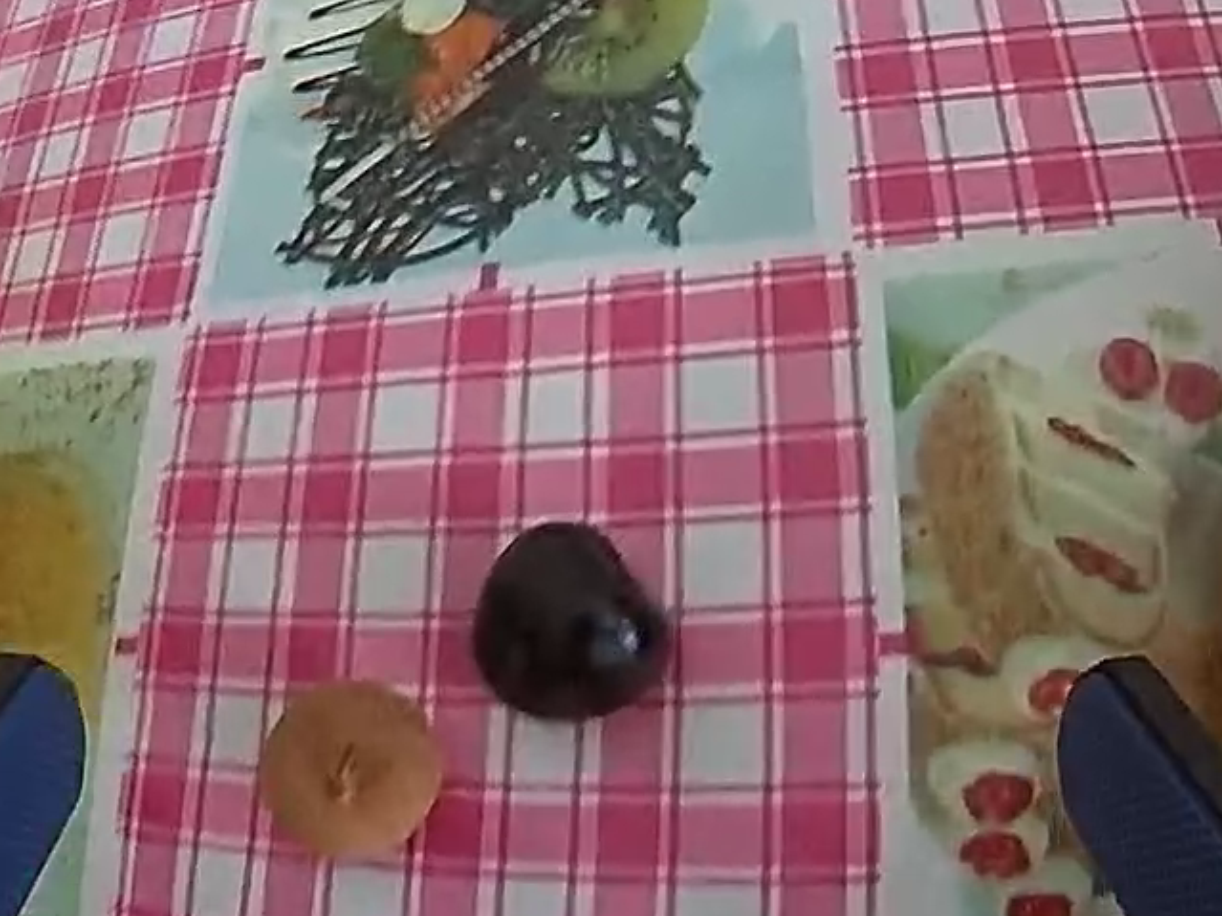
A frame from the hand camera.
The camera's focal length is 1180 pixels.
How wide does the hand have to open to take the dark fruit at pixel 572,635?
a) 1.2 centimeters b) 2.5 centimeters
b

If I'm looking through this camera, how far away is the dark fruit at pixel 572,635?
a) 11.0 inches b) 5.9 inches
b

